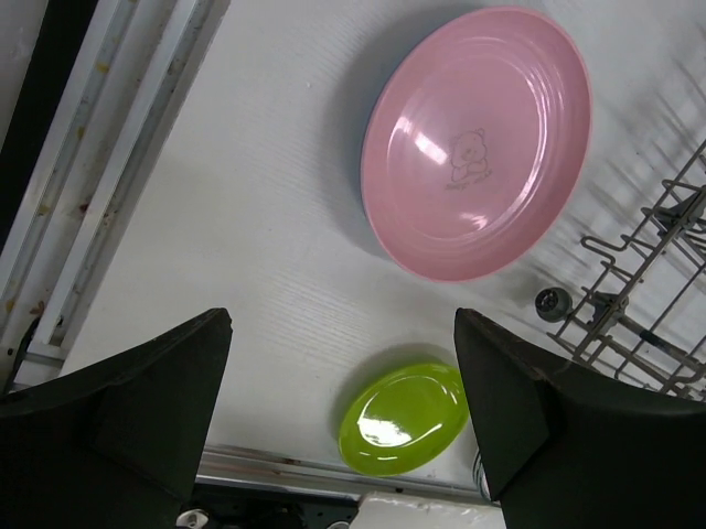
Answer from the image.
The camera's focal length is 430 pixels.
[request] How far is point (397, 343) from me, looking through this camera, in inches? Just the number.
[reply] 16.3
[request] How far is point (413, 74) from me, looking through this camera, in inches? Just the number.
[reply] 11.1
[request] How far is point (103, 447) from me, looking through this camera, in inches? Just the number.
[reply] 3.0
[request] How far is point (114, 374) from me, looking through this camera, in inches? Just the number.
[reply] 3.5
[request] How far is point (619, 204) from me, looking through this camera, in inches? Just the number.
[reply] 16.9
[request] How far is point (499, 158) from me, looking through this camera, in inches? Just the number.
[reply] 13.6
